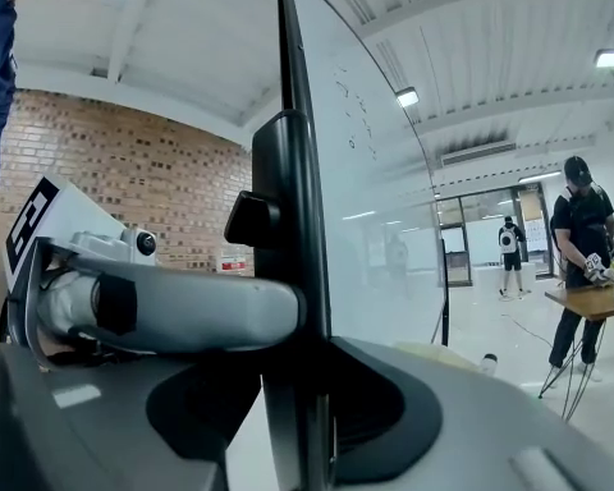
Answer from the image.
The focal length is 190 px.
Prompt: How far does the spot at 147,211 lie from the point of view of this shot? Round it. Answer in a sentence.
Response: The distance from the camera to the spot at 147,211 is 113 cm.

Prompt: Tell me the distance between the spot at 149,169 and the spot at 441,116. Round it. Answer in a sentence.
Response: The 3D distance between the spot at 149,169 and the spot at 441,116 comes to 316 cm.

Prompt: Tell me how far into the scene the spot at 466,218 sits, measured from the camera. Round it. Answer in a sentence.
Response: From the lens, the spot at 466,218 is about 408 cm away.

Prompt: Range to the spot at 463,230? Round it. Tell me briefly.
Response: The camera depth at the spot at 463,230 is 417 cm.

